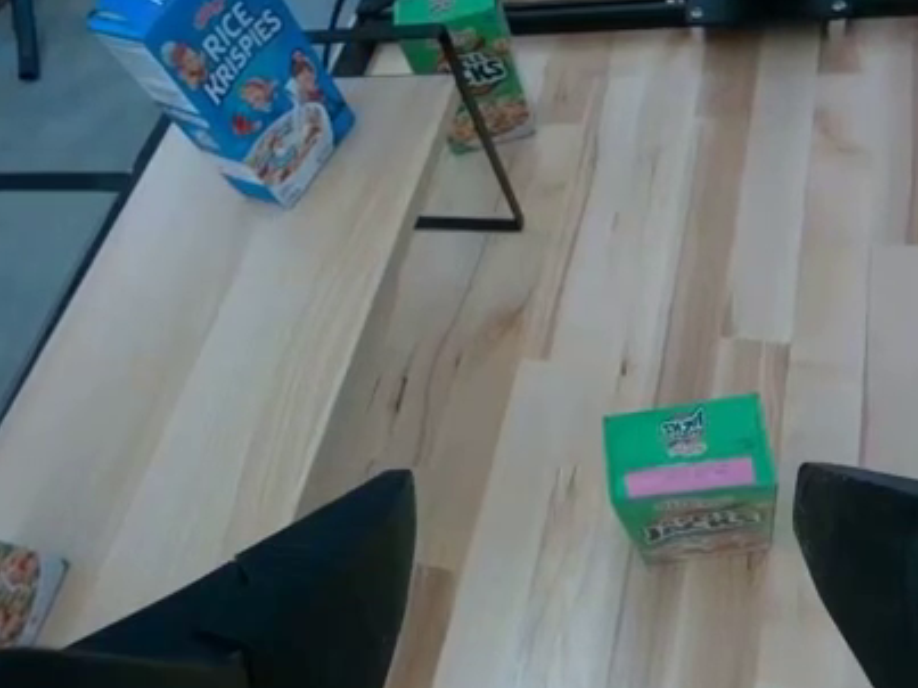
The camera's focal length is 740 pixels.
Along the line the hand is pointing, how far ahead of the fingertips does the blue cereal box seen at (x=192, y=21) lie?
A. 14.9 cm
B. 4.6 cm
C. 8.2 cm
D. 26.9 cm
D.
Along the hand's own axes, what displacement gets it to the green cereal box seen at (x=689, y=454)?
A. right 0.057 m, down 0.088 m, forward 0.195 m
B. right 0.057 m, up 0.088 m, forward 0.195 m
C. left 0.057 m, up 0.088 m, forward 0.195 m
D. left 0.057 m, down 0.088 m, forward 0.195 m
A.
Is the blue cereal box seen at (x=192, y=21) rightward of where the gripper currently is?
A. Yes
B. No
B.
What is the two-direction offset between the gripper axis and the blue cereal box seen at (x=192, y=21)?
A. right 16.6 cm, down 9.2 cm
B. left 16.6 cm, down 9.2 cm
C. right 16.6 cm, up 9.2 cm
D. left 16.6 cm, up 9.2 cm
D.
